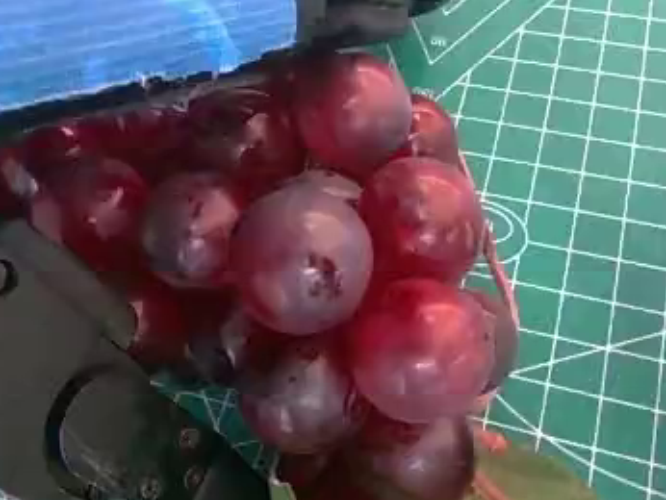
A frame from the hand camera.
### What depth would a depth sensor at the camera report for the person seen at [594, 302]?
I don't see any person in this image.

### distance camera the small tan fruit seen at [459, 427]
This photo doesn't show any small tan fruit.

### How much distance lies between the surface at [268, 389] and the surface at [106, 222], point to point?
Straight-line distance, the surface at [268, 389] to the surface at [106, 222]: 3.3 cm.

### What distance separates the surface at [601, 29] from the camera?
Along the camera's viewing axis, the surface at [601, 29] is 18.0 cm out.

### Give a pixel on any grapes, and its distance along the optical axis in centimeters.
[312, 268], 9.3 cm

